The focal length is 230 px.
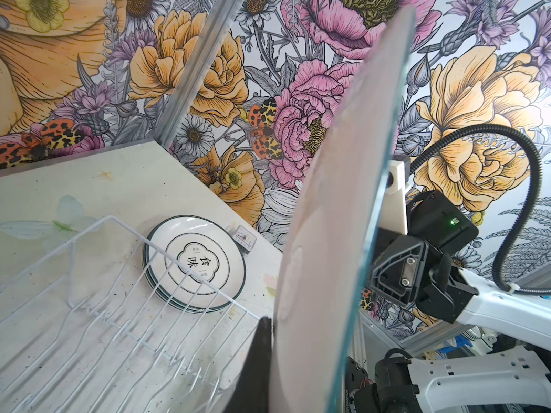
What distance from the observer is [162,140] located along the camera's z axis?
2.333ft

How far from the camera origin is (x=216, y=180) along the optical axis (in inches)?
29.31

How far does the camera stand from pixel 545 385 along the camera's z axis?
1.122 feet

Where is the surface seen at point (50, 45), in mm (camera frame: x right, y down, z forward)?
(-318, -213, 329)

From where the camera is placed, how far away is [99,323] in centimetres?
33.0

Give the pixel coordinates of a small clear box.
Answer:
(243, 237)

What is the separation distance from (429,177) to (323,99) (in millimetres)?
333

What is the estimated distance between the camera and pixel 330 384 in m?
0.046

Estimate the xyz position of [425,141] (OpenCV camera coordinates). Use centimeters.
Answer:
(37.1, -15.1, 56.0)

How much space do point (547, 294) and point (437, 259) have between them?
0.697 ft

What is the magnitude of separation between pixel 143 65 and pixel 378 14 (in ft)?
1.698

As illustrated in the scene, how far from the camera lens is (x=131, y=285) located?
0.386 m

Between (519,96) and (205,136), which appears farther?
(205,136)

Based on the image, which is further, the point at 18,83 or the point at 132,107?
the point at 132,107

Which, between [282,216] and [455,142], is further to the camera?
[282,216]

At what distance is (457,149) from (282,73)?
1.529ft

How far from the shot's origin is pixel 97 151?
529 millimetres

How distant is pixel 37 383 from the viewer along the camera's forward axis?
0.266 metres
